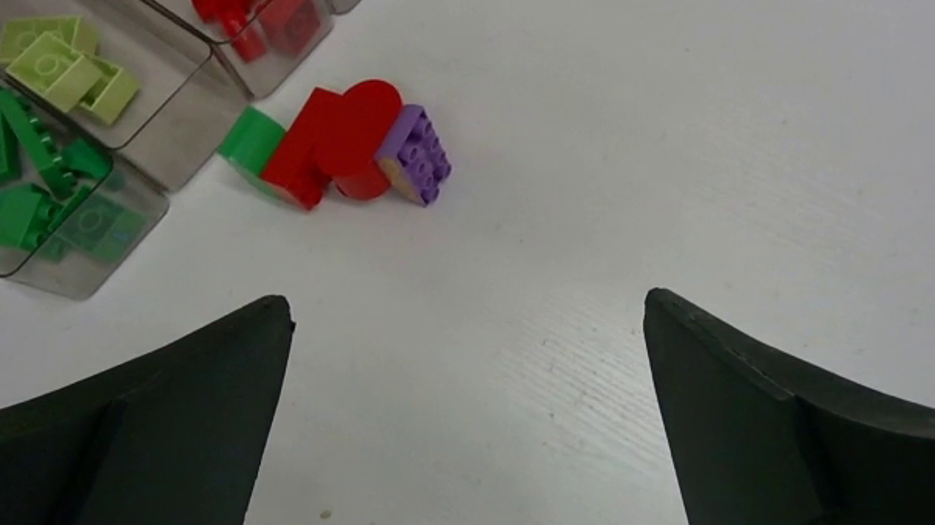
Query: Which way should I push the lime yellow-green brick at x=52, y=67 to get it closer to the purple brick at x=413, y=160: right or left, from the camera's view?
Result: Right
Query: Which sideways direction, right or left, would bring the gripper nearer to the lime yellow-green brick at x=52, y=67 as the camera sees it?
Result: Left
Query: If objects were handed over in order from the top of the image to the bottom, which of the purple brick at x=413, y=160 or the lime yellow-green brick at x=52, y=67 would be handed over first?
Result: The lime yellow-green brick
